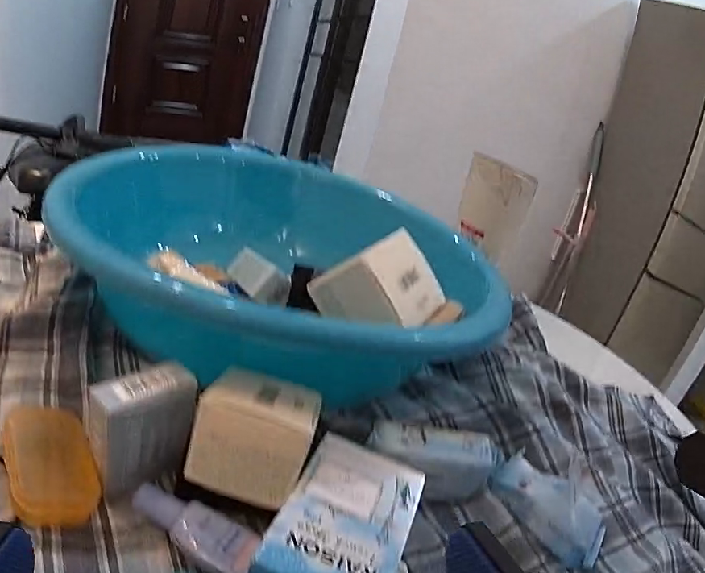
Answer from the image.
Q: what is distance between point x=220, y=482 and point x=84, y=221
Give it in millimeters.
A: 204 millimetres
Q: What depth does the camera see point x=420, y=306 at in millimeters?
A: 318 millimetres
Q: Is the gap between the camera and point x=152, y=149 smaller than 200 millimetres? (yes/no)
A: no
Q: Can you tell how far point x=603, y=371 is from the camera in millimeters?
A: 568 millimetres
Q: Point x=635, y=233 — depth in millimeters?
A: 1623 millimetres
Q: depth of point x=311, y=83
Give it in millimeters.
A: 2844 millimetres
